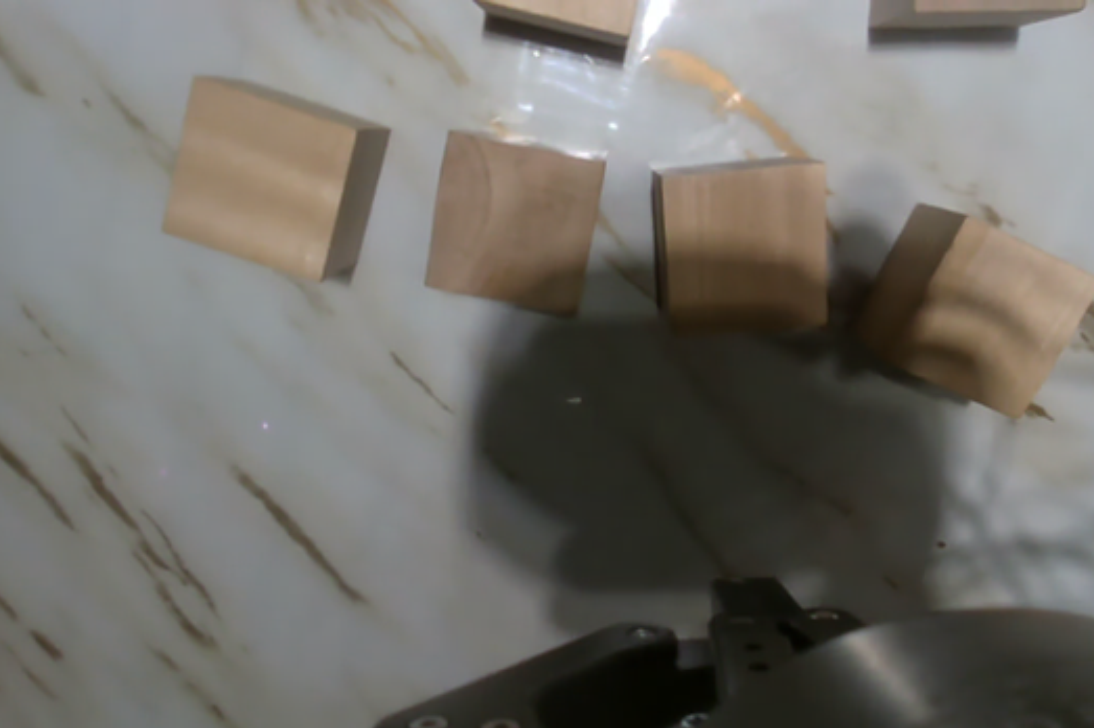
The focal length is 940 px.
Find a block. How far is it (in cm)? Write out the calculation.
Pixel: (277, 166)
Edge pixels: (250, 260), (296, 99)
Size in the image = sqrt((296 - 250)**2 + (260 - 99)**2) = 167 px
Actual size ~ 6.1 cm
Distance = focal length * actual size / size in the image = 940 * 6.1 / 167 = 34.3 cm
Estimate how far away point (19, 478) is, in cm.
43.8
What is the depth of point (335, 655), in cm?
45.8
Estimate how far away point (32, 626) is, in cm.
45.7
